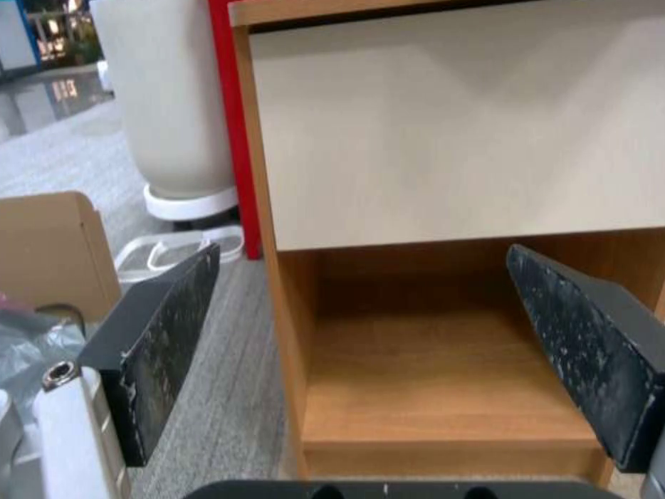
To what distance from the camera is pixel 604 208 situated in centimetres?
30.4

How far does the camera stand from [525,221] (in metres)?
0.314

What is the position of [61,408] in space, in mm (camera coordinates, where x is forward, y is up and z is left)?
(67, -23, 53)

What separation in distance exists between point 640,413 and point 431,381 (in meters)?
0.439

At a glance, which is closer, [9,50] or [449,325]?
[449,325]

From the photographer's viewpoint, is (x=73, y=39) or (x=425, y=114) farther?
(x=73, y=39)

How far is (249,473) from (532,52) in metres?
0.496

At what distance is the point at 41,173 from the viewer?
5.449 ft

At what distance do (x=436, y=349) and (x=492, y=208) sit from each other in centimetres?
26.3

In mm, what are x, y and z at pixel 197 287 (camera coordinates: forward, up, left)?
(110, -9, 43)

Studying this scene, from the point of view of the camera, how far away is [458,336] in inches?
21.65

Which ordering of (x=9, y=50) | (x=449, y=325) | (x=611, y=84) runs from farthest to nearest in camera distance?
(x=9, y=50), (x=449, y=325), (x=611, y=84)

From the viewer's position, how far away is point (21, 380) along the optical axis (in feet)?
1.566

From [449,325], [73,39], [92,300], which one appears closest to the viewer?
[449,325]

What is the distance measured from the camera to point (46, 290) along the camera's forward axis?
2.481ft

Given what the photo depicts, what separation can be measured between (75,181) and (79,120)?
142.2cm

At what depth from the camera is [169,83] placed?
2.756ft

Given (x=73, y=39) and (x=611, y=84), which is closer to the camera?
(x=611, y=84)

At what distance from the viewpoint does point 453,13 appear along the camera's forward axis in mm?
252

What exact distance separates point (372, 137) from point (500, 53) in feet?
0.351

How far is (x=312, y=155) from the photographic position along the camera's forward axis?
30.1 centimetres

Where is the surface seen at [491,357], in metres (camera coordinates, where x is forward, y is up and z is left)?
(0.511, -0.119, -0.234)

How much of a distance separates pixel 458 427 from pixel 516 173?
258mm
